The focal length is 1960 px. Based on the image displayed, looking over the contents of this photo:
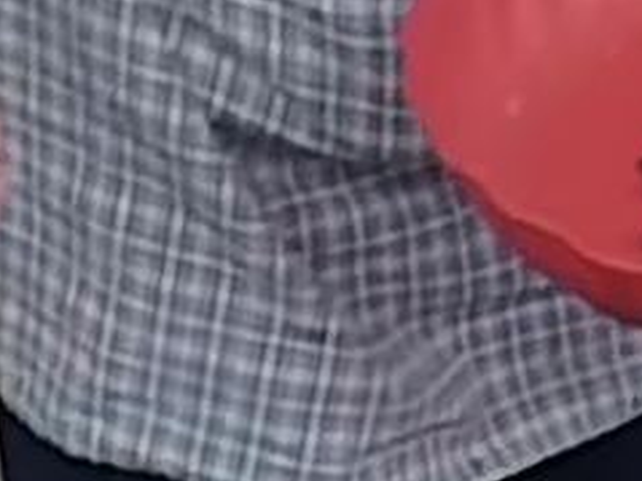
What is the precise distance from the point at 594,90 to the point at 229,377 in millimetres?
222

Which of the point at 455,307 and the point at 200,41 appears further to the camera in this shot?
the point at 455,307

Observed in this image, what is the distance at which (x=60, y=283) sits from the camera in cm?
82.6

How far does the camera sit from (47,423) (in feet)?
2.837

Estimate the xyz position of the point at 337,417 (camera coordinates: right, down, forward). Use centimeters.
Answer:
(0.7, 7.4, 81.9)

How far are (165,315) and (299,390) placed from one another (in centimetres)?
6.3

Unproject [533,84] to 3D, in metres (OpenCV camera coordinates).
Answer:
(0.073, -0.053, 0.668)

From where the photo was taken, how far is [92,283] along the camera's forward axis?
0.817 meters

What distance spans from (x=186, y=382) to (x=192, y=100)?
0.431 feet

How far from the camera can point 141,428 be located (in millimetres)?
839

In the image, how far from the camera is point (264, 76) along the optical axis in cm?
74.7

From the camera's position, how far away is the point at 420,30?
664 mm

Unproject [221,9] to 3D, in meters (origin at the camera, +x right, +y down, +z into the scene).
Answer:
(-0.038, -0.087, 0.737)

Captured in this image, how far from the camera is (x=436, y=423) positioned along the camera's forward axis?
0.879m

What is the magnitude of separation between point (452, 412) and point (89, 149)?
0.213 meters

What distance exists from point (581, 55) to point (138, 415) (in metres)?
0.268

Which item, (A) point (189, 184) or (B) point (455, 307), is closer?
(A) point (189, 184)

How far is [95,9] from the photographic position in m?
0.745

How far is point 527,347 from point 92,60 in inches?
10.49

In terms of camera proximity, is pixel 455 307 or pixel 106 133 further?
pixel 455 307

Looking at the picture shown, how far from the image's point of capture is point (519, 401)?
909 millimetres
